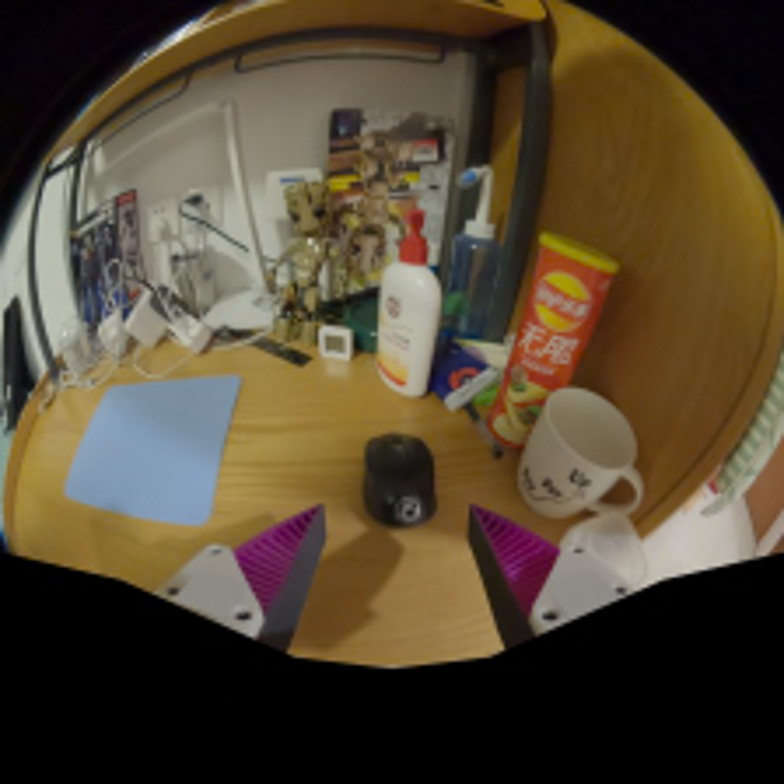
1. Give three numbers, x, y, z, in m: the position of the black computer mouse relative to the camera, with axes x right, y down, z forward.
(0.004, 0.063, 0.237)
